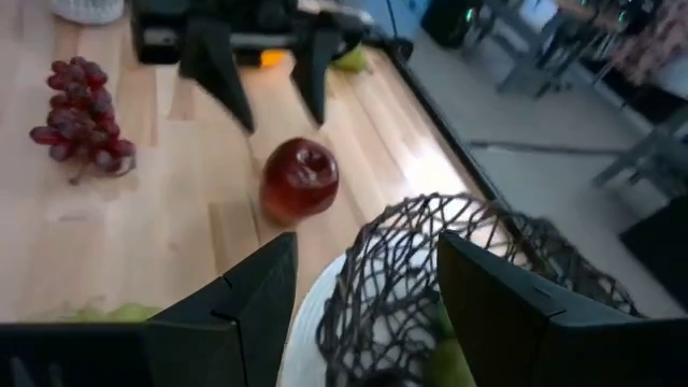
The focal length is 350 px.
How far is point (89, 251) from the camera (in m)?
0.284
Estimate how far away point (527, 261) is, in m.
0.470
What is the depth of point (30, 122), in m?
0.342
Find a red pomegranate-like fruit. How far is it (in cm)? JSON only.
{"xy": [299, 184], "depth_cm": 32.0}
